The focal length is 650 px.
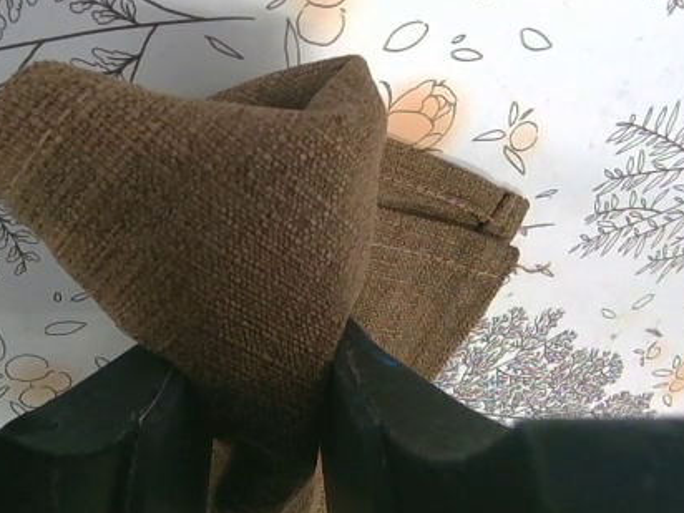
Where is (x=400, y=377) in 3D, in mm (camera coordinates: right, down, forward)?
(8, 17, 96)

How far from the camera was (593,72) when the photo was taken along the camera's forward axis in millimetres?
153

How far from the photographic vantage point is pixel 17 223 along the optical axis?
0.405ft

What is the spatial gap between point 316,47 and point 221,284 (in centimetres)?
5.5

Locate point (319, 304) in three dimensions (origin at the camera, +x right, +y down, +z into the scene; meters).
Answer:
(-0.004, 0.008, 0.104)

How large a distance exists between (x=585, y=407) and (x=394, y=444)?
0.635 ft

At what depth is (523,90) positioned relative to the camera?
149 millimetres

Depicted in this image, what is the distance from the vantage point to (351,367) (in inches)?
3.88

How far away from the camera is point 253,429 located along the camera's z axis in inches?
4.31

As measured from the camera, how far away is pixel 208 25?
115mm

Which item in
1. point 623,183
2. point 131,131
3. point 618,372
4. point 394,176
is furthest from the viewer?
point 618,372

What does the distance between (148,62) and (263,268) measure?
0.156ft

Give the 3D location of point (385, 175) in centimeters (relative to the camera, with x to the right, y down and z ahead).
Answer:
(1.0, -1.8, 14.8)

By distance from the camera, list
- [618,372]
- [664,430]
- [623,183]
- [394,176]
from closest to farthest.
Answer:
[664,430] < [394,176] < [623,183] < [618,372]

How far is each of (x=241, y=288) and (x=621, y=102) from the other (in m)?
0.113

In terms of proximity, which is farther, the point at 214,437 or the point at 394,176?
the point at 394,176

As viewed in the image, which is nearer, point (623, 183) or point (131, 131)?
point (131, 131)

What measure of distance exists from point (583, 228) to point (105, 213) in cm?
13.6

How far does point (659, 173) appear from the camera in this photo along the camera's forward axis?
18.2 cm

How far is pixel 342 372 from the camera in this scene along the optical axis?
0.097 metres

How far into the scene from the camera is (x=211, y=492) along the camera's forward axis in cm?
12.6

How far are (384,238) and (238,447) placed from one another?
62 millimetres
